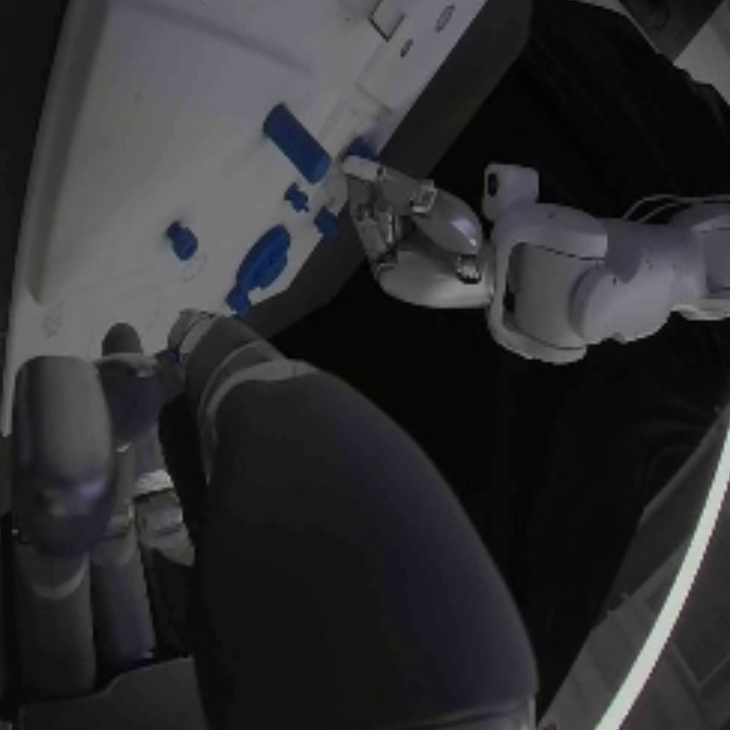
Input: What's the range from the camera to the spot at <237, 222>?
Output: around 25.0 cm
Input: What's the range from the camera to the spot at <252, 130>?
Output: around 18.9 cm
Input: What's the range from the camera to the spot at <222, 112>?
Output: around 16.0 cm
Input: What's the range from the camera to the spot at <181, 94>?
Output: around 13.1 cm
